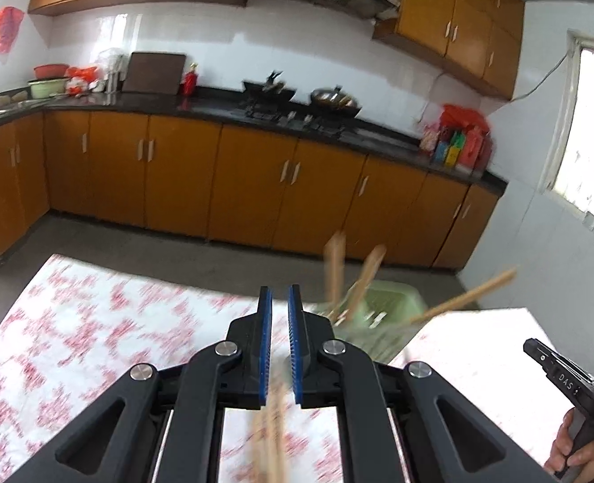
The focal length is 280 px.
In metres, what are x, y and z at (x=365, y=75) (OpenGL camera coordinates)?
(0.494, 1.141, -1.629)

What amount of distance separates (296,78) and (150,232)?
4.505 ft

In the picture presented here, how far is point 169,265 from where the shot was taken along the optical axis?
1350 mm

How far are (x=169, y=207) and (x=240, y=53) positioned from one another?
1095 mm

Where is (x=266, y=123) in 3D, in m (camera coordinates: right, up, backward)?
(-0.143, 0.567, -1.238)

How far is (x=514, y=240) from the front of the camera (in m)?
1.470

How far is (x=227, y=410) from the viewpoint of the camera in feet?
0.908

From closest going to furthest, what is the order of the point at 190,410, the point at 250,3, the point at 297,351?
the point at 190,410, the point at 297,351, the point at 250,3

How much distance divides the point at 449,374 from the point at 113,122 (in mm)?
1629

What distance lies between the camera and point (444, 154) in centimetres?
179.2

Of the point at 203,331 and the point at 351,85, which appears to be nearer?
the point at 203,331

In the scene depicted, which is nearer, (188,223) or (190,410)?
(190,410)

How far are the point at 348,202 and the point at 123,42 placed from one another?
6.221ft

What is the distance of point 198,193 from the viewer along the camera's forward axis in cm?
137.5

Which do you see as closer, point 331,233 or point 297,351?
point 297,351

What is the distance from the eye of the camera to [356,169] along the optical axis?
55.45 inches

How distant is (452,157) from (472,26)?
3.323ft

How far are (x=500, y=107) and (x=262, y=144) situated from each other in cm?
192.2

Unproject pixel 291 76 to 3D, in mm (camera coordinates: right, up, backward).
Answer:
(-23, 1087, -1587)

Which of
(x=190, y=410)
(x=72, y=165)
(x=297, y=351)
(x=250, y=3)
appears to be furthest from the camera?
(x=250, y=3)

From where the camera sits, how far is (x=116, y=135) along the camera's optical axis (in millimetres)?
1125

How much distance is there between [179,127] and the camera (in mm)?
1171

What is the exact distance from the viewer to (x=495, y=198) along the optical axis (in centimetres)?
161.3
